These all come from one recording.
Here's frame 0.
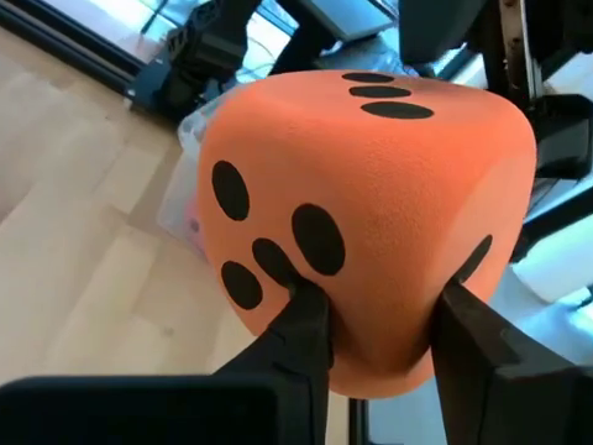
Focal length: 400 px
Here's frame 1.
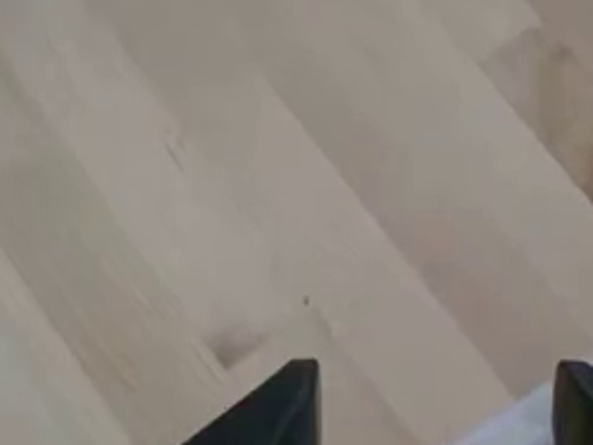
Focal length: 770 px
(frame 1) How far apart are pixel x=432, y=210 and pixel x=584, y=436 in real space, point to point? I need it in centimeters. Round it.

about 27 centimeters

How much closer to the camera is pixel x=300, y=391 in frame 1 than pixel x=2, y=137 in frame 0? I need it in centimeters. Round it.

36 centimeters

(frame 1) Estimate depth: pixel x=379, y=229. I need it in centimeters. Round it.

about 36 centimeters

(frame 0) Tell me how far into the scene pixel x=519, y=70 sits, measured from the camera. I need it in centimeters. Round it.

about 18 centimeters

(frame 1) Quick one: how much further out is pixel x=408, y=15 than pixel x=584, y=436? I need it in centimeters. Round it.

about 30 centimeters

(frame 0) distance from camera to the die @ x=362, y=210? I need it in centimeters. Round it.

about 9 centimeters

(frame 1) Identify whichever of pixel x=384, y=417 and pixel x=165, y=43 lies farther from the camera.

pixel x=165, y=43

